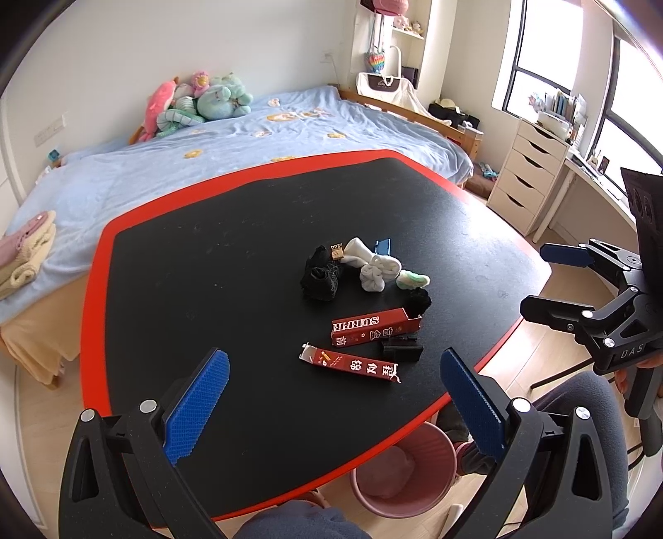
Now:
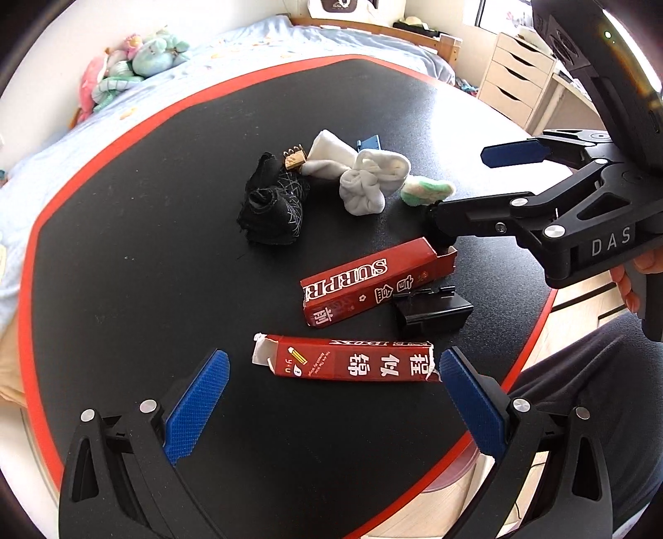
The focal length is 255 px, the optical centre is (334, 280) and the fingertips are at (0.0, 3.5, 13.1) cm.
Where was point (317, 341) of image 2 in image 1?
[337, 352]
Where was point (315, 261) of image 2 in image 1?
[341, 311]
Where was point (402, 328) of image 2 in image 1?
[382, 353]
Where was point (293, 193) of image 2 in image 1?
[334, 273]
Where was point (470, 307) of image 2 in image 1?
[422, 347]
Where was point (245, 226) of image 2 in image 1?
[304, 286]
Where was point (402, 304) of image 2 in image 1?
[385, 342]
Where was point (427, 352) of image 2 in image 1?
[392, 365]
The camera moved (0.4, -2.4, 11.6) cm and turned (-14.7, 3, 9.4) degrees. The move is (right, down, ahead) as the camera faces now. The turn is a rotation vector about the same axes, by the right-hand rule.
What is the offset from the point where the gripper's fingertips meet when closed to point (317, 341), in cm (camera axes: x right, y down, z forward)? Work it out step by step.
In image 1: (337, 352)
Lens distortion: small
Corrected for the turn = (337, 352) rotated by (14.7, -3, -9.4) degrees = (330, 285)
Disparity in y = 285 - 341 = -56 px
Pixels from centre = 285 - 280 = 5 px
Depth = (focal length · move down - pixels from centre · move ahead) / disparity = (255 · (-2.4) - 5 · 11.6) / (-56) = (-612 - 58) / (-56) = -670 / (-56) = 12.0 cm
Right of the camera = (x - centre x) · depth / focal length = (317 - 334) · 12.0 / 255 = -0.8 cm
Down from the camera = (y - centre y) · depth / focal length = (341 - 280) · 12.0 / 255 = 2.9 cm
From the fingertips = (right, down, depth) - fingertips = (-0.8, 2.9, 12.0) - (0.0, 3.5, 13.1) = (-0.8, -0.6, -1.1) cm
Is that point where the fingertips would close? yes
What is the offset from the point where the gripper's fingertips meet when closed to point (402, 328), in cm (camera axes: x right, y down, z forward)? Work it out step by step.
In image 1: (382, 353)
Lens distortion: small
Corrected for the turn = (382, 353) rotated by (14.7, -3, -9.4) degrees = (372, 278)
Disparity in y = 278 - 328 = -50 px
Pixels from centre = 278 - 280 = -2 px
Depth = (focal length · move down - pixels from centre · move ahead) / disparity = (255 · (-2.4) - (-2) · 11.6) / (-50) = (-612 - (-23.2)) / (-50) = -588.8 / (-50) = 11.8 cm
Right of the camera ≈ 3.3 cm
Down from the camera ≈ 2.3 cm
From the fingertips = (right, down, depth) - fingertips = (3.3, 2.3, 11.8) - (0.0, 3.5, 13.1) = (3.3, -1.2, -1.3) cm
Is that point where the fingertips would close? maybe
